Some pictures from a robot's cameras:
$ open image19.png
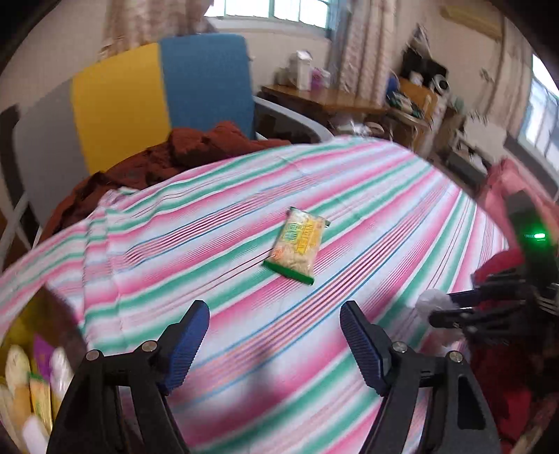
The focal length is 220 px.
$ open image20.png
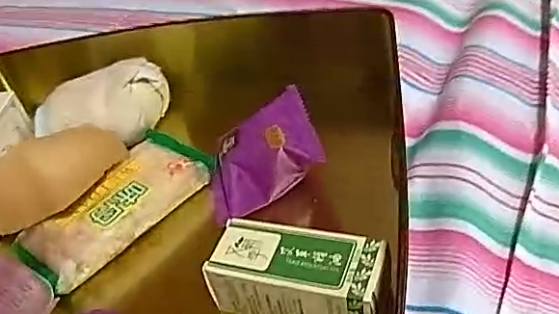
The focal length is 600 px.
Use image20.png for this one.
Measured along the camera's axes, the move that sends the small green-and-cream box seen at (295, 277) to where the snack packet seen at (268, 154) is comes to 0.006 m to the left, 0.051 m up and 0.047 m forward.
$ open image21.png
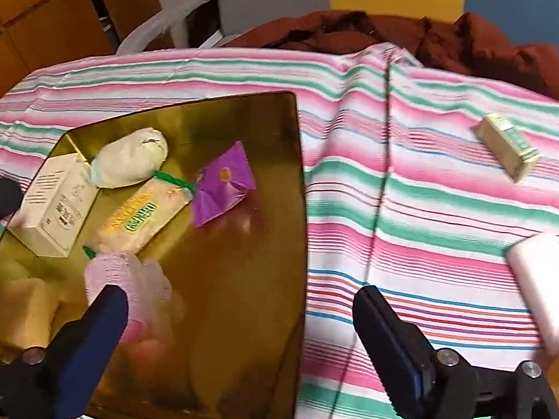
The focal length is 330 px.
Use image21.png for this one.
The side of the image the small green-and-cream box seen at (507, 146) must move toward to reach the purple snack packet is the left.
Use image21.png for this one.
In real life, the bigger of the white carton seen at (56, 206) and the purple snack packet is the white carton.
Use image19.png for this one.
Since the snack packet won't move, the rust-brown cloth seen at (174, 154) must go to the right in the image to meet it.
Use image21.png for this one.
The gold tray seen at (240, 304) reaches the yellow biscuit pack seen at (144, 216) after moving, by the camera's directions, 0.080 m to the left, 0.060 m up and 0.040 m forward.
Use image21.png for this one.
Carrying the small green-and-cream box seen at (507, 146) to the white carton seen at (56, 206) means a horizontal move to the left in the frame.
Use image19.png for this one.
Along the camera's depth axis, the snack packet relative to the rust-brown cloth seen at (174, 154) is closer.
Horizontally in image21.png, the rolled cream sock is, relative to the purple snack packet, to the left.
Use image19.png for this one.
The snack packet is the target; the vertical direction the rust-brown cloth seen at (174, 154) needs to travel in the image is down.
